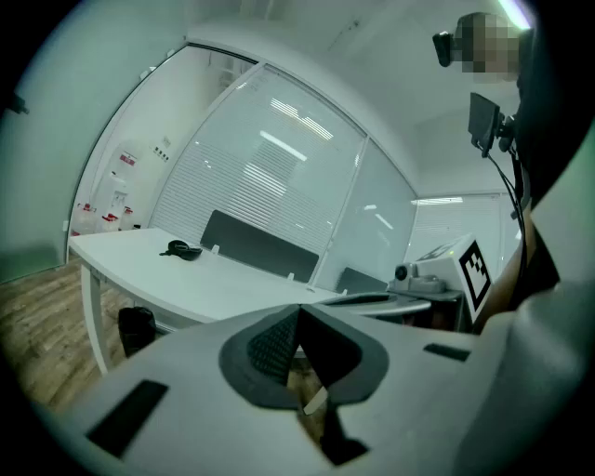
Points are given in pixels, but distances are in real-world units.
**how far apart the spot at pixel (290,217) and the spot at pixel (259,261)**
36.1 centimeters

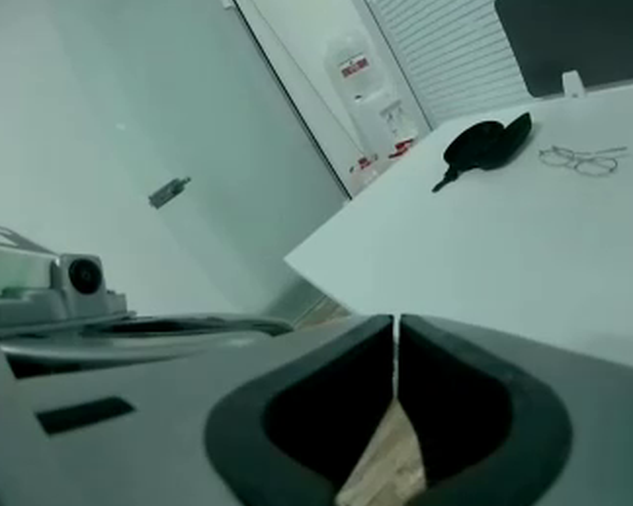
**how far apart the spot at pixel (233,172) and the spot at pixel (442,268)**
130.5 centimeters

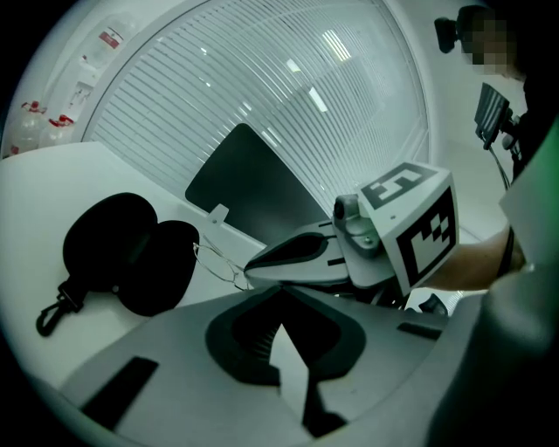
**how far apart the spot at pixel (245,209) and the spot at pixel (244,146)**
16.1 centimeters

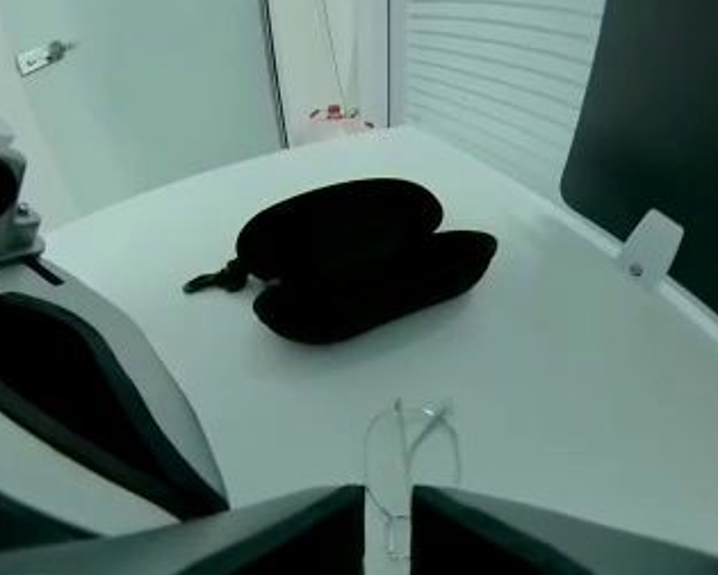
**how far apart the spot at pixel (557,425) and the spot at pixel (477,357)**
5.8 centimeters

